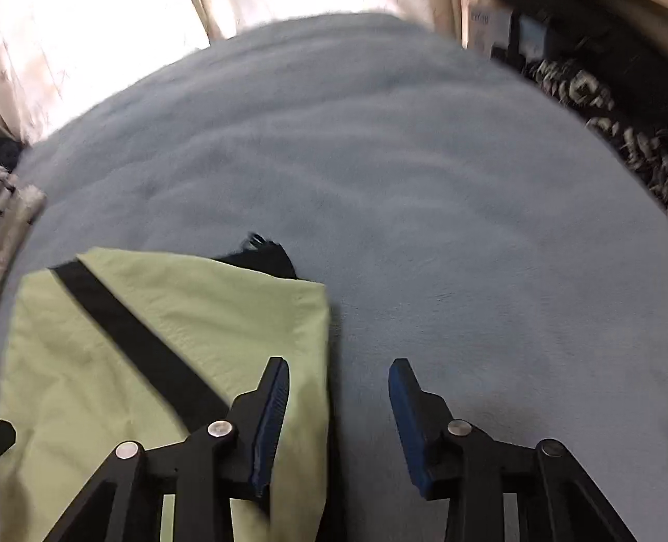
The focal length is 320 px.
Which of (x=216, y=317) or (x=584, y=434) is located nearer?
(x=584, y=434)

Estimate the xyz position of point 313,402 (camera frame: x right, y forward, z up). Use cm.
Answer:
(-0.9, 13.5, -5.8)

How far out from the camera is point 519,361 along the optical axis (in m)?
0.14

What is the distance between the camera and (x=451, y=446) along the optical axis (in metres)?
0.07

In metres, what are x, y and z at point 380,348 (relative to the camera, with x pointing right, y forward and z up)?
(0.024, 0.162, -0.040)

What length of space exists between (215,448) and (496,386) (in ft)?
0.43

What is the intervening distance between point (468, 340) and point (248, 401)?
0.379 ft

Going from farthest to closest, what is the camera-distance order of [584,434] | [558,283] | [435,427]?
[558,283], [584,434], [435,427]

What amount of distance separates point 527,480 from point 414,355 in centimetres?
9.8

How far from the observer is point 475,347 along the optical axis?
15.2cm

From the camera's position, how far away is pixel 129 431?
138mm

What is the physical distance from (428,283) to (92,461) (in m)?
0.23

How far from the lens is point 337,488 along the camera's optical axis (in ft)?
0.40

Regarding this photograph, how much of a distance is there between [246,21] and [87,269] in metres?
1.23

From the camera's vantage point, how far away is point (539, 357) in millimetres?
140

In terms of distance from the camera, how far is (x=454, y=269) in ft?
0.60

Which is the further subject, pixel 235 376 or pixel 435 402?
pixel 235 376

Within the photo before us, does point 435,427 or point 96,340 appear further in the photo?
point 96,340

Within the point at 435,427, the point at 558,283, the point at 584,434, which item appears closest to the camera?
the point at 435,427

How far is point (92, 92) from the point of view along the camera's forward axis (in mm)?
976

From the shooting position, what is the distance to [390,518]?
11.0cm

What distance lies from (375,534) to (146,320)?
0.579 feet

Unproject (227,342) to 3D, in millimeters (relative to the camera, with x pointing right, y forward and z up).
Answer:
(-57, 163, -38)
